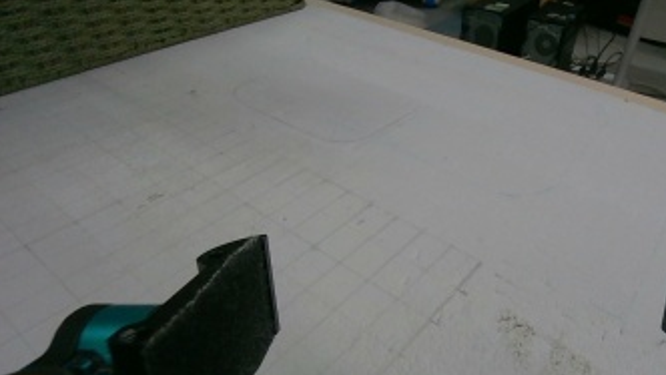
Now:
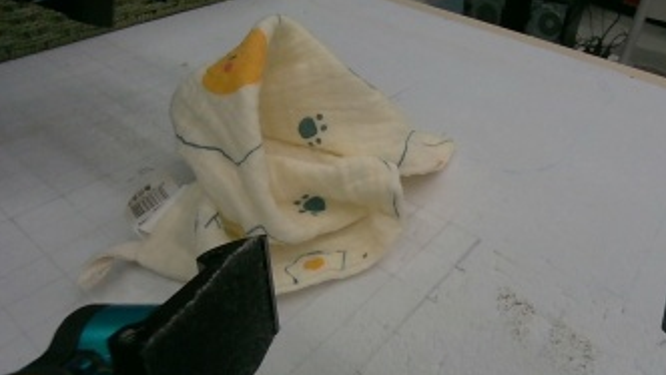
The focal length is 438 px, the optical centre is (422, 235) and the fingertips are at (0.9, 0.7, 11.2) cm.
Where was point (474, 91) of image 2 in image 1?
[473, 116]
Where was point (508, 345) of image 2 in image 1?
[510, 367]
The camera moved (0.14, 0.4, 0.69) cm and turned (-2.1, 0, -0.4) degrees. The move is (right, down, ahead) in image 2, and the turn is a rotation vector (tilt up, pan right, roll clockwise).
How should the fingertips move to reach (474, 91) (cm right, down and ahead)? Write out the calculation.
Match in image 1: (473, 116)
Lens distortion: small
With the camera's turn undone = (473, 116) rotated by (2.1, 0, 0.4) degrees = (474, 99)
Shift in y = 99 - 91 = 8 px, too small to triangulate
Depth by eye ≈ 34.7 cm
Right of the camera = (x - centre x) × depth / focal length = (474 - 422) × 34.7 / 438 = 4.1 cm
Down from the camera = (y - centre y) × depth / focal length = (91 - 235) × 34.7 / 438 = -11.4 cm
From the fingertips = (right, down, depth) - fingertips = (4.1, -11.4, 34.7) - (0.9, 0.7, 11.2) = (3.2, -12.1, 23.5) cm
Would closing now pinch that exact spot? no
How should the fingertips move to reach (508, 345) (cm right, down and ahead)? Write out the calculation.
Match in image 1: (510, 367)
Lens distortion: small
With the camera's turn undone = (510, 367) rotated by (2.1, 0, 0.4) degrees = (508, 350)
Shift in y = 350 - 345 = 5 px, too small to triangulate
Depth by eye ≈ 18.5 cm
Right of the camera = (x - centre x) × depth / focal length = (508 - 422) × 18.5 / 438 = 3.6 cm
Down from the camera = (y - centre y) × depth / focal length = (345 - 235) × 18.5 / 438 = 4.6 cm
From the fingertips = (right, down, depth) - fingertips = (3.6, 4.6, 18.5) - (0.9, 0.7, 11.2) = (2.7, 3.9, 7.3) cm
Would closing now pinch that exact spot? no
